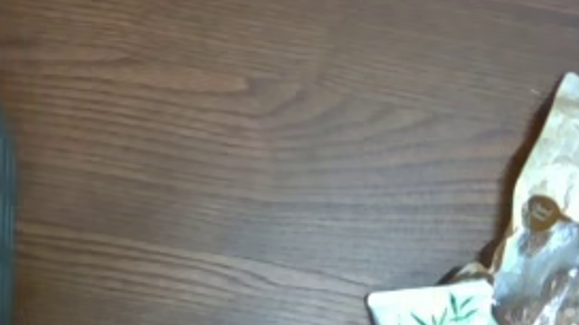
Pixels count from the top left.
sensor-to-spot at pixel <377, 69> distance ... 50 cm
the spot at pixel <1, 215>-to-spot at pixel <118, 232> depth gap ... 7 cm
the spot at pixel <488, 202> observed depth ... 49 cm
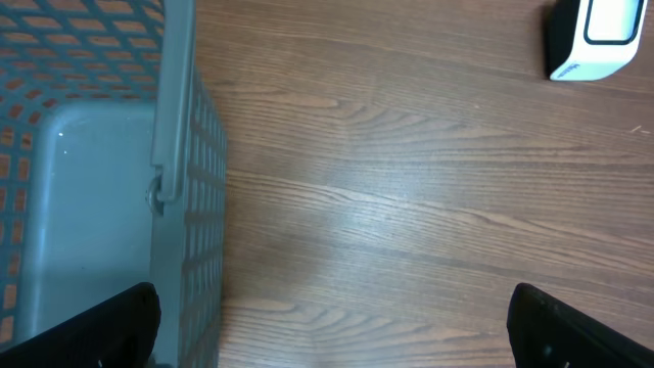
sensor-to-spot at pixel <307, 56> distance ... 47 cm
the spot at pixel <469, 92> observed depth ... 48 cm
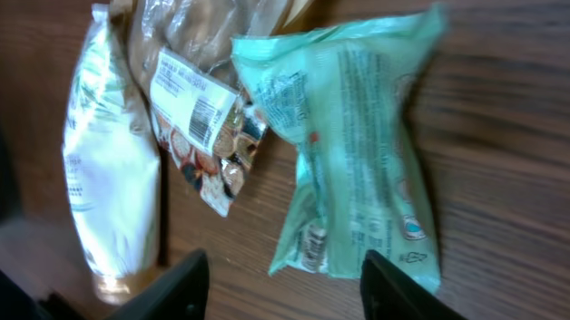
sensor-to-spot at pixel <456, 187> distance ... 13 cm
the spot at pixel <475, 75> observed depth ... 12 cm
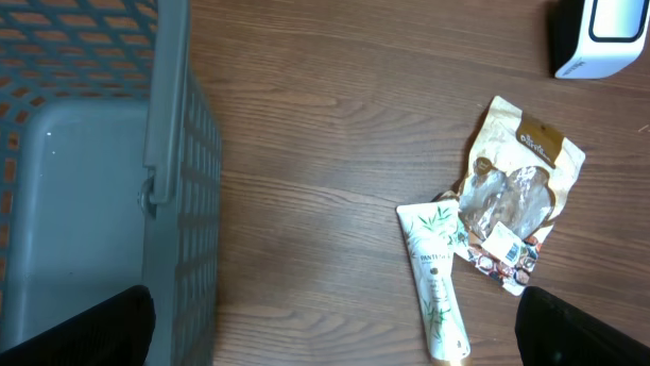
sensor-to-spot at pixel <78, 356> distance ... 7 cm
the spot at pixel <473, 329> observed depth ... 45 cm
